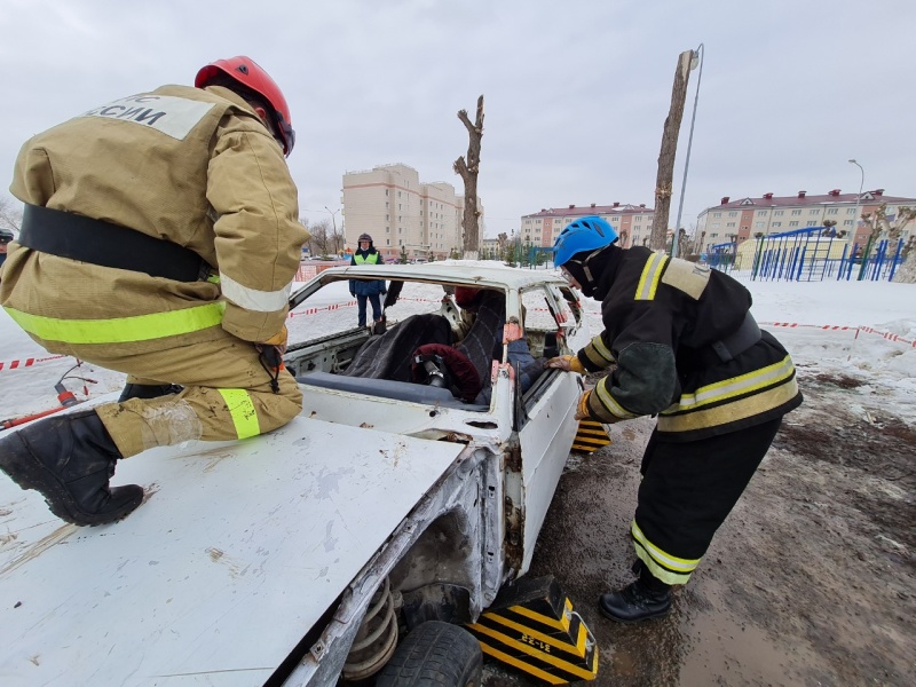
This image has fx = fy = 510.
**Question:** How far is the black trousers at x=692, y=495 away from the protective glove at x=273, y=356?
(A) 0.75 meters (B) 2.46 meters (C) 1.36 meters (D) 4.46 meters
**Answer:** C

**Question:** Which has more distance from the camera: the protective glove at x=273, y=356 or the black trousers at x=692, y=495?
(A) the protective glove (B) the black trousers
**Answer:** B

